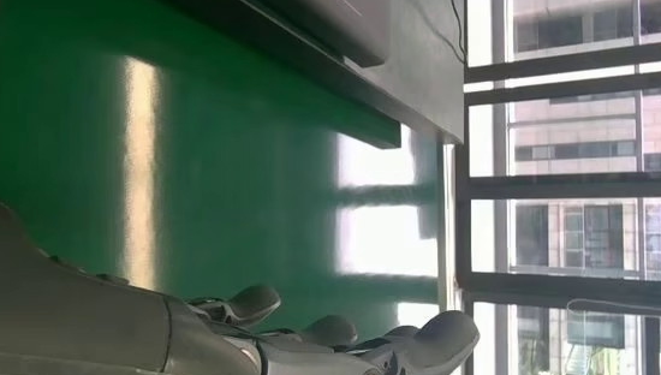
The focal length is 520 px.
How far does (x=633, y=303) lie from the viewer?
221.3cm

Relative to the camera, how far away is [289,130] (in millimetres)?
411

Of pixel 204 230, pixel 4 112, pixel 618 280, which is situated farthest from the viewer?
pixel 618 280

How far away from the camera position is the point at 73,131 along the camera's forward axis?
0.254m

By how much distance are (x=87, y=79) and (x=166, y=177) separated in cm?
7.1

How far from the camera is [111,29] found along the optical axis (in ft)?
0.886

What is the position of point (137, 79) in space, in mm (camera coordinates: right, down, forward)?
(-106, -59, 286)

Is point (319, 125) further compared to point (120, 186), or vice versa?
point (319, 125)

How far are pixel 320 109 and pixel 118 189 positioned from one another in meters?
0.213

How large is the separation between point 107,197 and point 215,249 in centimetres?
9.0

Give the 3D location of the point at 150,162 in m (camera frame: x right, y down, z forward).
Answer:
(-0.102, -0.014, 0.295)

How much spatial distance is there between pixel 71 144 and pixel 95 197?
2.9cm

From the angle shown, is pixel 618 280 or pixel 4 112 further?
pixel 618 280

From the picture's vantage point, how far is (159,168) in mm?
300

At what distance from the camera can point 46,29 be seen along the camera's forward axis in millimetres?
241

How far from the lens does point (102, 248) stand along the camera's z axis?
26.9cm

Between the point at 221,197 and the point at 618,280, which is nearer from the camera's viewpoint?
the point at 221,197

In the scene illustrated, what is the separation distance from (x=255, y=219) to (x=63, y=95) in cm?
16.3

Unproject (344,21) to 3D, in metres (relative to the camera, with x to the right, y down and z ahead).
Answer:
(0.009, -0.109, 0.340)

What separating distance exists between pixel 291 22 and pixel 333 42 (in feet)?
0.129

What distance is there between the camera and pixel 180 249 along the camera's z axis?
31.6 centimetres

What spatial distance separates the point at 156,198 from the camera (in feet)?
0.983

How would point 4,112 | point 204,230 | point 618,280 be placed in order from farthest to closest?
1. point 618,280
2. point 204,230
3. point 4,112
